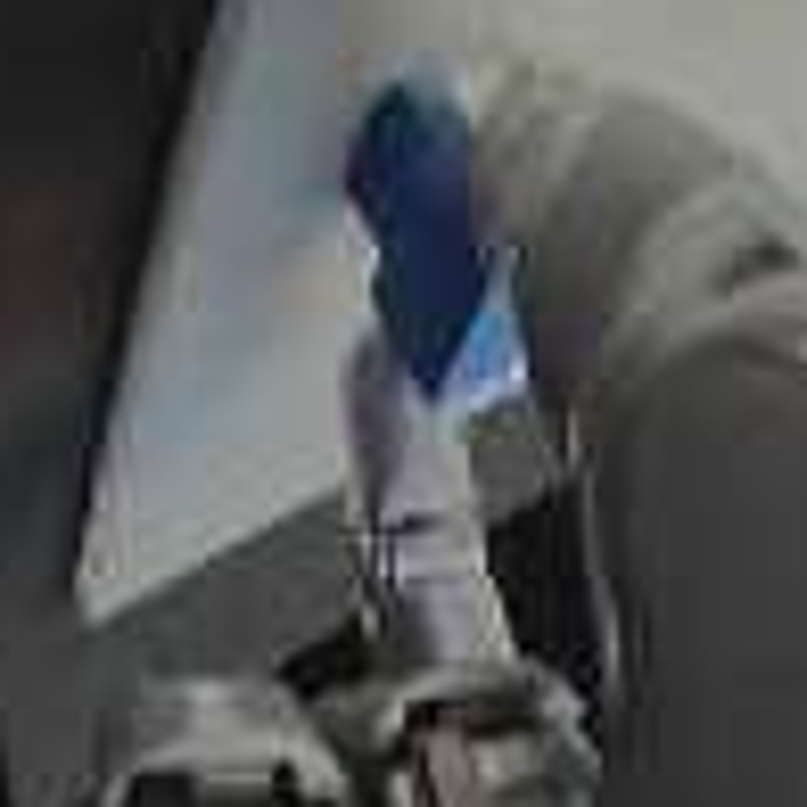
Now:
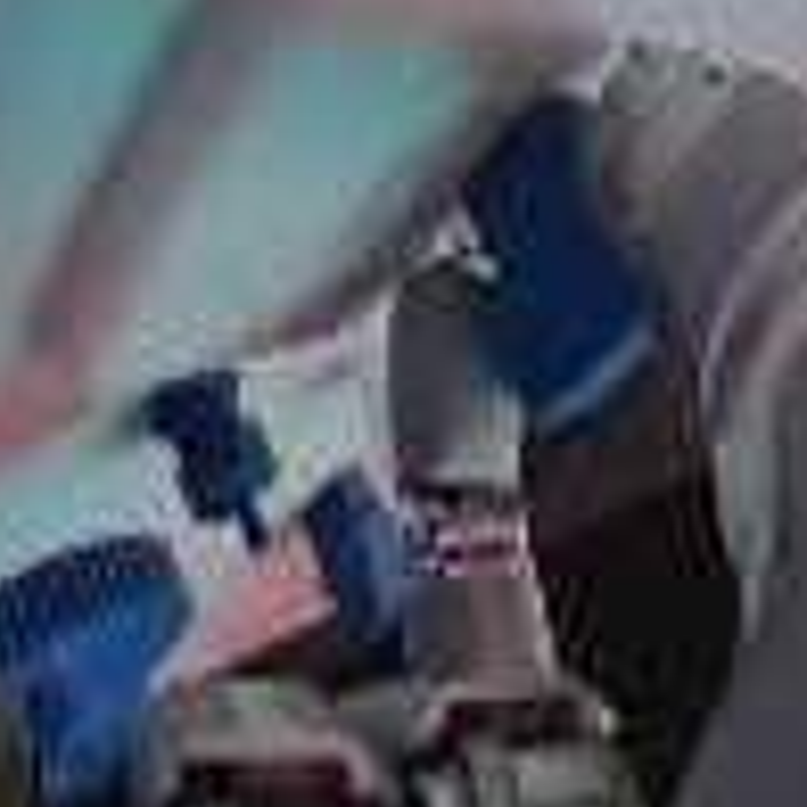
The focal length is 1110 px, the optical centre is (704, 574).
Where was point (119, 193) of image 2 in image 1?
out of view
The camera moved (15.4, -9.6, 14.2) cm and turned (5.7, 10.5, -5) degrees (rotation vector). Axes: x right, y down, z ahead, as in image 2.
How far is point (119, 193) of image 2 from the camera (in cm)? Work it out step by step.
In image 1: out of view, so can't triangulate
Depth ≈ 9.4 cm
